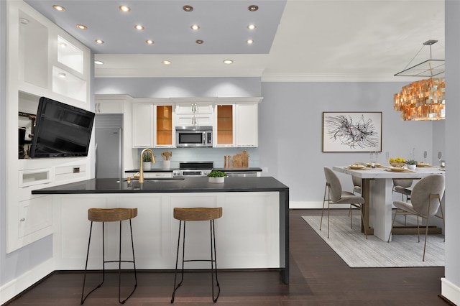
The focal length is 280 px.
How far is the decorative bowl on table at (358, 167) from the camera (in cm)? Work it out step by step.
Edges: (348, 166), (365, 167)
Real size ≈ 27.0 cm
Size in pixels = √((365 − 348)² + (167 − 166)²) = 17 px
Distance = focal length × real size / size in pixels = 280 × 27.0 / 17 = 444.7 cm
